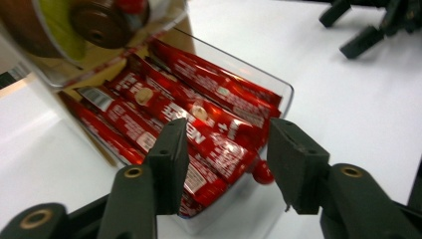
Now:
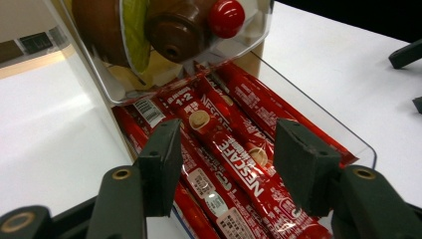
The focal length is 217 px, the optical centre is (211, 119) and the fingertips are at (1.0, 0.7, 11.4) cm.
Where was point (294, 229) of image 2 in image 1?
[232, 161]
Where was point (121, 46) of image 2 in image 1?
[44, 34]
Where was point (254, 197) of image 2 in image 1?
[197, 144]
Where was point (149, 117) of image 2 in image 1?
[99, 102]
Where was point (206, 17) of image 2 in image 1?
[115, 0]
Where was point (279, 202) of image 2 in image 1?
[219, 144]
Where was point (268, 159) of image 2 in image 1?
[207, 114]
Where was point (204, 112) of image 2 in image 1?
[147, 88]
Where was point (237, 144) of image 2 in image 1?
[178, 107]
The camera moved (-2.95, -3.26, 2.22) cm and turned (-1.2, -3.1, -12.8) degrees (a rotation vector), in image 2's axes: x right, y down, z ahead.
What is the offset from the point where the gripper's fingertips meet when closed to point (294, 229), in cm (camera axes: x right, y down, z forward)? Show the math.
Match in image 1: (232, 161)
Lens distortion: small
Without the rotation = (232, 161) rotated by (1.2, 3.1, 12.8) degrees = (234, 161)
Disparity in y = 161 - 229 = -68 px
Pixels from centre = 161 - 119 = 42 px
Depth = (focal length · move down - pixels from centre · move ahead) / disparity = (217 · (-3.26) - 42 · 2.22) / (-68) = (-707.42 - 93.24) / (-68) = -800.66 / (-68) = 11.8 cm
Right of the camera = (x - centre x) · depth / focal length = (294 - 211) · 11.8 / 217 = 4.5 cm
Down from the camera = (y - centre y) · depth / focal length = (229 - 119) · 11.8 / 217 = 6.0 cm
From the fingertips = (right, down, depth) - fingertips = (4.5, 6.0, 11.8) - (1.0, 0.7, 11.4) = (3.5, 5.3, 0.4) cm
Would the fingertips close on that exact spot? no
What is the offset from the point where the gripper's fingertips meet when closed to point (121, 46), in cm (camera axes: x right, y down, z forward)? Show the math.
Match in image 1: (44, 34)
Lens distortion: small
Without the rotation = (44, 34) rotated by (1.2, 3.1, 12.8) degrees = (83, -1)
Disparity in y = -1 - 46 = -47 px
Pixels from centre = -1 - 119 = -120 px
Depth = (focal length · move down - pixels from centre · move ahead) / disparity = (217 · (-3.26) - (-120) · 2.22) / (-47) = (-707.42 - (-266.4)) / (-47) = -441.02 / (-47) = 9.4 cm
Right of the camera = (x - centre x) · depth / focal length = (121 - 211) · 9.4 / 217 = -3.9 cm
Down from the camera = (y - centre y) · depth / focal length = (46 - 119) · 9.4 / 217 = -3.2 cm
From the fingertips = (right, down, depth) - fingertips = (-3.9, -3.2, 9.4) - (1.0, 0.7, 11.4) = (-4.9, -3.9, -2.0) cm
Would the fingertips close on that exact spot? no
